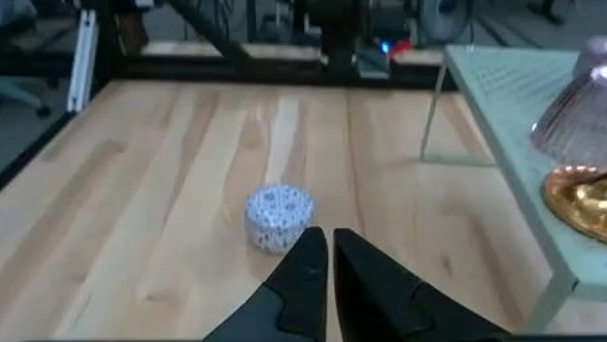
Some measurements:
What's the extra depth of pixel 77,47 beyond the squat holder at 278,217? 10.1 inches.
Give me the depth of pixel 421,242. 15.8 inches.
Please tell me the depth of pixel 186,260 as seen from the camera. 14.7 inches.
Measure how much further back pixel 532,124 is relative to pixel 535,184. 2.4 inches.
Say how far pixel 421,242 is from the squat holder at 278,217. 5.4 inches.
